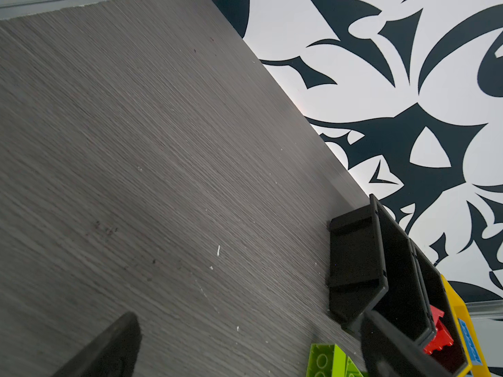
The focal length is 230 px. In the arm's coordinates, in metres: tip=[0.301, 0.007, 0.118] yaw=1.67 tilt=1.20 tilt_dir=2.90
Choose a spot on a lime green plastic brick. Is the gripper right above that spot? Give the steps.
Lime green plastic brick: at (326, 363)
Spot straight below the gripper: (150, 341)
Error right in the image ≈ 0.176 m
Error up in the image ≈ -0.011 m
Image right, in the arm's axes = (cos(yaw), sin(yaw)) = (cos(1.67), sin(1.67)) = (-0.099, 0.995)
Image up, in the arm's axes = (-sin(yaw), cos(yaw)) = (-0.995, -0.099)
Move = error right · image right + error up · image up = 0.176 · (-0.099, 0.995) + (-0.011) · (-0.995, -0.099) = (-0.006, 0.176) m
Target = tip + move = (0.301, 0.007) + (-0.006, 0.176) = (0.295, 0.183) m
Distance to move = √((-0.006)² + 0.176²) = 0.176 m
Lined up (within 0.02 m)? 0.176 ≥ 0.02, so no
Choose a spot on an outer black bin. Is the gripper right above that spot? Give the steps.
Outer black bin: at (374, 279)
Spot straight below the gripper: (150, 341)
Error right in the image ≈ 0.221 m
Error up in the image ≈ 0.064 m
Image right, in the arm's axes = (cos(yaw), sin(yaw)) = (cos(1.67), sin(1.67)) = (-0.099, 0.995)
Image up, in the arm's axes = (-sin(yaw), cos(yaw)) = (-0.995, -0.099)
Move = error right · image right + error up · image up = 0.221 · (-0.099, 0.995) + 0.064 · (-0.995, -0.099) = (-0.086, 0.214) m
Target = tip + move = (0.301, 0.007) + (-0.086, 0.214) = (0.215, 0.221) m
Distance to move = √((-0.086)² + 0.214²) = 0.231 m
Lined up (within 0.02 m)? 0.231 ≥ 0.02, so no
